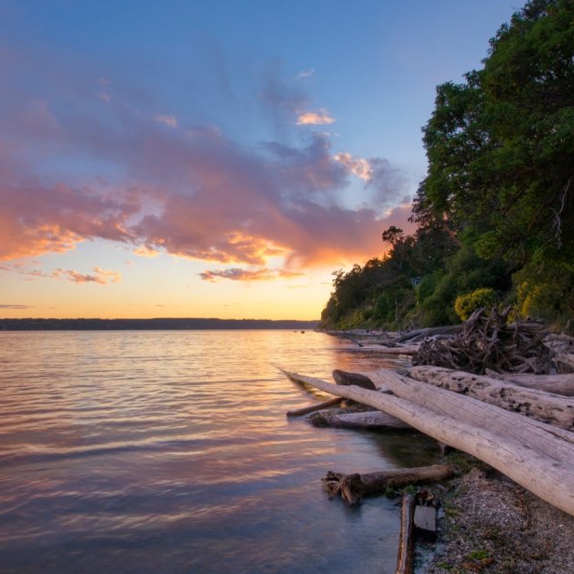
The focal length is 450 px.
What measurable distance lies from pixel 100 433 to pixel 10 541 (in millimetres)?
4955

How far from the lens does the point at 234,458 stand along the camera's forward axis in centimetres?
745

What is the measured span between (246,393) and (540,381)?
879cm

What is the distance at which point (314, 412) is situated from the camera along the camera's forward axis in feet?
37.1

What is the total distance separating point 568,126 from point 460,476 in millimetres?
11611

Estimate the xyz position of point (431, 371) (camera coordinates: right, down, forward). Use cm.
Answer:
(324, 191, 1018)

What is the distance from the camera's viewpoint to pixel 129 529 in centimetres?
470

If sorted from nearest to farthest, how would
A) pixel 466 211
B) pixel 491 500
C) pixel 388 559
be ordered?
pixel 388 559 → pixel 491 500 → pixel 466 211

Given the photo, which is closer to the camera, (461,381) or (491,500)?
(491,500)

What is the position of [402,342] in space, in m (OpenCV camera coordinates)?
(8.50, 4.15, 33.43)

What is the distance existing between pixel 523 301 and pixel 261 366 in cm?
1468

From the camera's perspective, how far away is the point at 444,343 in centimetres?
1228

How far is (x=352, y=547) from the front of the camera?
169 inches

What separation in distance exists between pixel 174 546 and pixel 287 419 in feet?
21.6

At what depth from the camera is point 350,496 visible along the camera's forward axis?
5.42 meters

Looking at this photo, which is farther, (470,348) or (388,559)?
(470,348)

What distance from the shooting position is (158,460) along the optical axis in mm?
7259

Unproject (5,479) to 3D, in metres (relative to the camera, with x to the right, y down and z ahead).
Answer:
(-4.01, 2.75, 6.29)

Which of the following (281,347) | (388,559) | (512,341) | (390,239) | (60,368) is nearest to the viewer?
(388,559)

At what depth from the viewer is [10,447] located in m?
8.01

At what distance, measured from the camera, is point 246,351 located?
130ft

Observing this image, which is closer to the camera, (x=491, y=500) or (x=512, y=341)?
(x=491, y=500)

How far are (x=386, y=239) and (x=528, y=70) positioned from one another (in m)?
64.9
